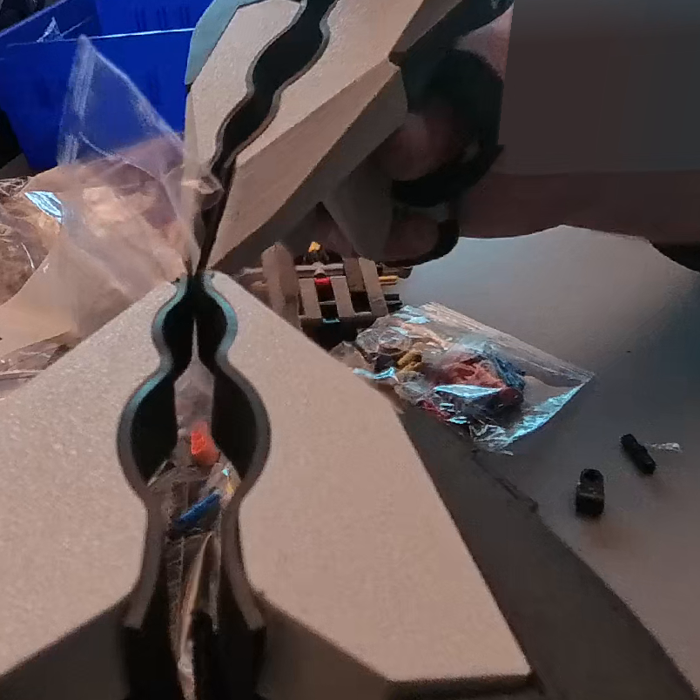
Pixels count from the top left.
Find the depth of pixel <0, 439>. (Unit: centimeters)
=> 8.3
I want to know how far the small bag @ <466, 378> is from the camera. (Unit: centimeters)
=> 31.9
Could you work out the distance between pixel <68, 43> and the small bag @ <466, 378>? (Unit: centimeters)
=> 36.8
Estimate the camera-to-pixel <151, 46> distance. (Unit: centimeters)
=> 46.3
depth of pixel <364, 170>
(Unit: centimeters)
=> 18.9
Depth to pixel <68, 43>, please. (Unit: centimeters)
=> 46.6
